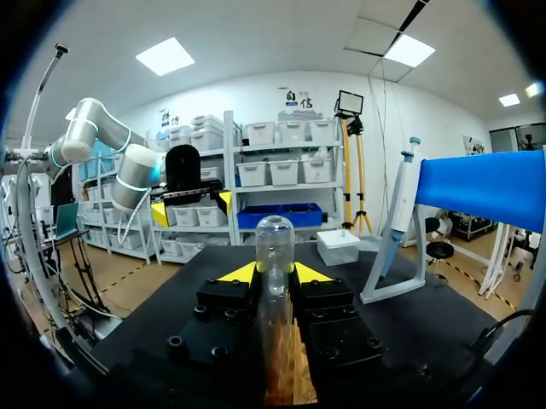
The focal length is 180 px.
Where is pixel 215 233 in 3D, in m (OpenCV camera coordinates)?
(-0.795, 0.457, 2.218)

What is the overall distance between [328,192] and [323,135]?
81.8 centimetres

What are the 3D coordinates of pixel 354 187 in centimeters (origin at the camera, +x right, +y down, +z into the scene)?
(102.9, -14.4, 222.7)

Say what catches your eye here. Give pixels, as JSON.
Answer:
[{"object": "clear glass test tube", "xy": [275, 256]}]

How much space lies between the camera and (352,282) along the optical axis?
36.3 centimetres

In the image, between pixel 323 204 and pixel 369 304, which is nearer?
pixel 369 304

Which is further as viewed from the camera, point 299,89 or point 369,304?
point 299,89

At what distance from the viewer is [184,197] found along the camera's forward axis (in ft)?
0.966

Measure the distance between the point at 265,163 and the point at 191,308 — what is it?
153.2cm

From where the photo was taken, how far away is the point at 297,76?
217.7cm

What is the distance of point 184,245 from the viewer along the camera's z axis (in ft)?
6.221

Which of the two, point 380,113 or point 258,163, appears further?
point 380,113

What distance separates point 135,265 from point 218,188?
2.614 metres

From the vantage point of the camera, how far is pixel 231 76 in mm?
2197

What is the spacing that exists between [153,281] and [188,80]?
110.24 inches

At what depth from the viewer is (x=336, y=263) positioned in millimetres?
467

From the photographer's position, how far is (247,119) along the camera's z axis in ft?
7.442

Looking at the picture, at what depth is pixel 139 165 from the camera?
33.4 centimetres
